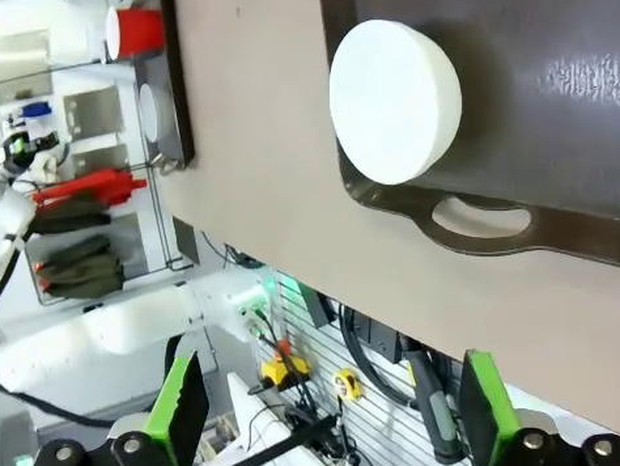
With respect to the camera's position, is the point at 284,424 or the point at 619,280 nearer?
the point at 619,280

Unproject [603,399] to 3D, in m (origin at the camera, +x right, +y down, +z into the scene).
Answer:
(0.200, 0.115, 0.268)

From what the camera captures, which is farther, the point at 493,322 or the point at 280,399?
the point at 280,399

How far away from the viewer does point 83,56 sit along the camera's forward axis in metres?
3.463

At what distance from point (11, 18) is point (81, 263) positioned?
2156mm

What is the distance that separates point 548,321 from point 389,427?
22.69 inches

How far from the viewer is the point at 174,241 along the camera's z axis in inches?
168.03

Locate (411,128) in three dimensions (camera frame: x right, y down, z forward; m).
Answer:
(0.064, -0.066, 0.291)

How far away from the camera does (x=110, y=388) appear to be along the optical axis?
3769 mm

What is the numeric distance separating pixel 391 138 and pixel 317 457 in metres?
0.901

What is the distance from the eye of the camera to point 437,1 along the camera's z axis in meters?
0.304

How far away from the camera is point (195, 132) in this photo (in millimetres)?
816

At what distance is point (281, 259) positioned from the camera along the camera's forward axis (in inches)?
25.27

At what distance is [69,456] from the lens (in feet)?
0.283

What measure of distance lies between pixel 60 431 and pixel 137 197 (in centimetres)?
218.5

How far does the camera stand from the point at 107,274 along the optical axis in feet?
12.442

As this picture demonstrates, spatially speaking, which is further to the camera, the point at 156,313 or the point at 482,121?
the point at 156,313

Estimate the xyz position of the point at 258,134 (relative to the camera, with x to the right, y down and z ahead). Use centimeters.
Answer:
(-6.8, -12.9, 61.1)

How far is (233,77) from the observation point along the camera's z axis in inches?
24.78

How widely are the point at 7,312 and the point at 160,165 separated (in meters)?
3.531

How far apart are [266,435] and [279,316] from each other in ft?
1.080

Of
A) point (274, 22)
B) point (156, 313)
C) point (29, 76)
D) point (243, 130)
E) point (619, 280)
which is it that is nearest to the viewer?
point (619, 280)

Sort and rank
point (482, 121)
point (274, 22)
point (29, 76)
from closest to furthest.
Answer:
point (482, 121), point (274, 22), point (29, 76)
